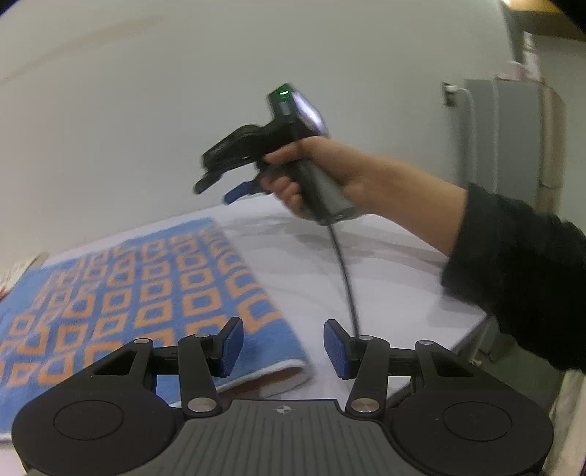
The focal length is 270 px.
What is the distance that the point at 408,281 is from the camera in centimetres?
25.7

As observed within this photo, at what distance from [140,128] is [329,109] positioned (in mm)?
373

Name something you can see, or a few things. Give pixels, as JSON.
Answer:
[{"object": "blue-and-orange towel", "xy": [121, 293]}]

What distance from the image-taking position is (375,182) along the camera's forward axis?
0.790ft

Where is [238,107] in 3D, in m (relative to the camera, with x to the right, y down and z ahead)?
(-0.081, -0.289, 0.426)

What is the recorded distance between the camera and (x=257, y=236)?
1.153ft

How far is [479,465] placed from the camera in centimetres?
3.5

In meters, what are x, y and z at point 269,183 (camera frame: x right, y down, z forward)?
(-0.016, -0.091, 0.282)

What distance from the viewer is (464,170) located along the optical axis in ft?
2.468

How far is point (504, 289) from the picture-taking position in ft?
0.601

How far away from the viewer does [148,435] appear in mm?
45

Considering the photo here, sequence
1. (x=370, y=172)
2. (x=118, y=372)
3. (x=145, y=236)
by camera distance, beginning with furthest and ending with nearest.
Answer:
1. (x=145, y=236)
2. (x=370, y=172)
3. (x=118, y=372)

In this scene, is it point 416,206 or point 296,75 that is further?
point 296,75

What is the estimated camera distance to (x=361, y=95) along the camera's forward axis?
51.7 centimetres

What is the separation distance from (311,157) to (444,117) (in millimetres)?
708

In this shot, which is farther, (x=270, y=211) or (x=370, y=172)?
(x=270, y=211)

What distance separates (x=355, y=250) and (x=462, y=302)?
0.447 feet

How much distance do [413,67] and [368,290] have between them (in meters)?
0.696
